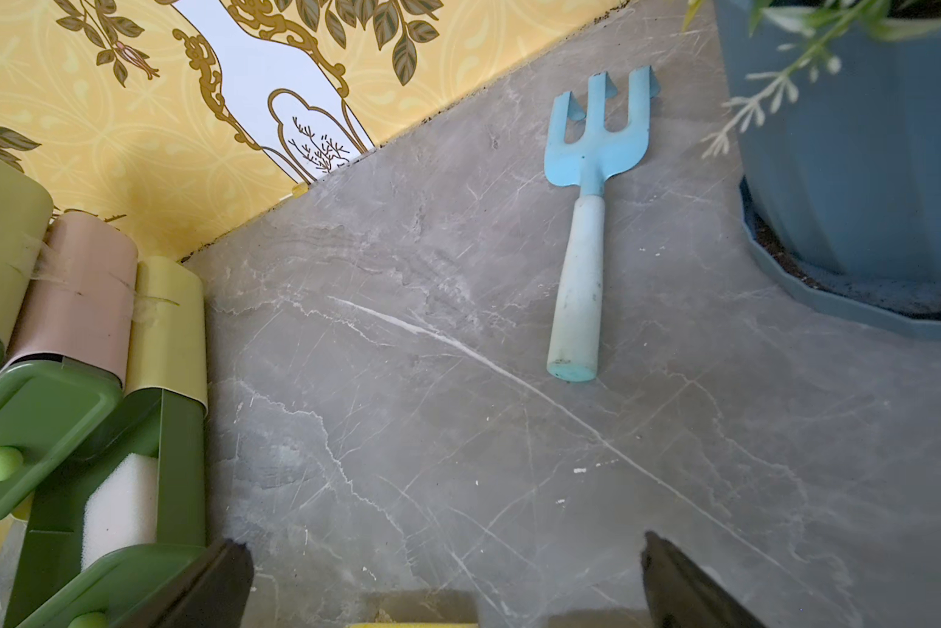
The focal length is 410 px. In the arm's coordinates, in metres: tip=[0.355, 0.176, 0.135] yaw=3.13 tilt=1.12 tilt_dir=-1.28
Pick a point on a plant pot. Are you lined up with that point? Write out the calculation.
Plant pot: pixel (873, 150)
Going straight down, the gripper lands at: (582, 586)
Error right in the image: about 0.126 m
Error up in the image: about 0.096 m
Image right, in the arm's axes = (cos(yaw), sin(yaw)) = (cos(3.13), sin(3.13)) = (-1.000, 0.012)
Image up, in the arm's axes = (-sin(yaw), cos(yaw)) = (-0.012, -1.000)
Move = error right * image right + error up * image up = 0.126 * (-1.000, 0.012) + 0.096 * (-0.012, -1.000) = (-0.127, -0.094) m
Goal = tip + move = (0.355, 0.176) + (-0.127, -0.094) = (0.228, 0.082) m
Length of the move = sqrt((-0.127)^2 + (-0.094)^2) = 0.158 m
Lined up (within 0.02 m)? 0.158 >= 0.02, so no
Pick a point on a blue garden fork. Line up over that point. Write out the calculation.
Blue garden fork: pixel (589, 211)
Going straight down, the gripper lands at: (582, 586)
Error right in the image: about 0.046 m
Error up in the image: about 0.177 m
Image right, in the arm's axes = (cos(yaw), sin(yaw)) = (cos(3.13), sin(3.13)) = (-1.000, 0.012)
Image up, in the arm's axes = (-sin(yaw), cos(yaw)) = (-0.012, -1.000)
Move = error right * image right + error up * image up = 0.046 * (-1.000, 0.012) + 0.177 * (-0.012, -1.000) = (-0.048, -0.176) m
Goal = tip + move = (0.355, 0.176) + (-0.048, -0.176) = (0.307, 0.000) m
Length of the move = sqrt((-0.048)^2 + (-0.176)^2) = 0.182 m
Lined up to begin with (within 0.02 m)? 0.182 >= 0.02, so no
